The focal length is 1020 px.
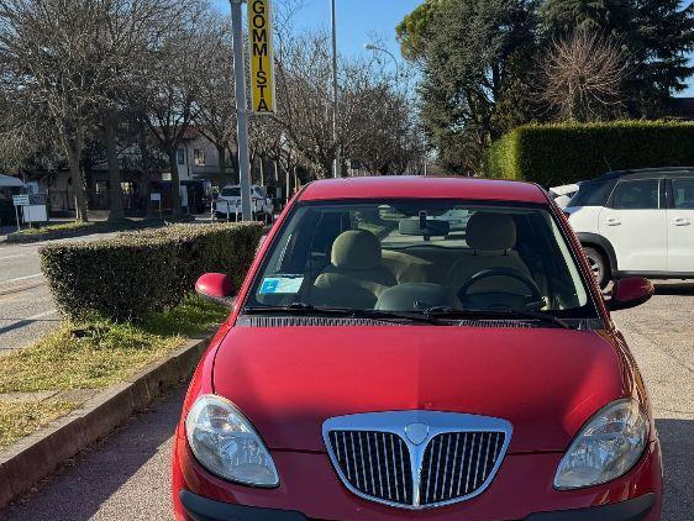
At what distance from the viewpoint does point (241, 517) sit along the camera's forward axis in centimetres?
318

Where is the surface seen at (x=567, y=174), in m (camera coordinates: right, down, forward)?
(5.92, -2.29, 27.17)

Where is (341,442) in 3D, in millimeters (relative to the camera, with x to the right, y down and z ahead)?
(-17, 581, 3220)

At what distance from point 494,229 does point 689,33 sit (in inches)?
1608

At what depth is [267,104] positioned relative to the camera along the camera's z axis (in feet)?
49.4

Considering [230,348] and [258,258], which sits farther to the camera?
[258,258]

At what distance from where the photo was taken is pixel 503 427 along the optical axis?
3.20 meters

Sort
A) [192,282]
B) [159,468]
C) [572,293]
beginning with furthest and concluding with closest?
[192,282] > [159,468] > [572,293]

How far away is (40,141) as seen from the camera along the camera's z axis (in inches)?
1714

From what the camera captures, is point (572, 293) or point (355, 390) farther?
point (572, 293)

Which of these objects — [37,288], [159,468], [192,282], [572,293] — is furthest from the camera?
[37,288]

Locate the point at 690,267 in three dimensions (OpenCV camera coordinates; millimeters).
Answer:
(4497, 86, 13050)

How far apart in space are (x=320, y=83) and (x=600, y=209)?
29703 millimetres

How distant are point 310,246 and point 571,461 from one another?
1947 mm

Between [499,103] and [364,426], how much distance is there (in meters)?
43.0

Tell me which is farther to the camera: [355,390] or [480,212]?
[480,212]

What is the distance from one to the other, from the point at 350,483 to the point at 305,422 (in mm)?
260

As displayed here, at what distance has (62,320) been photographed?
36.6ft

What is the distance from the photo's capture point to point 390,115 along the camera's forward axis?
4541 cm

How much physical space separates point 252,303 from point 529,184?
169 cm

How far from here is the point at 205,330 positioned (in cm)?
991

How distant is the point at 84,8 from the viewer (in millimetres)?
39028

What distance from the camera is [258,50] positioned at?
1530 centimetres
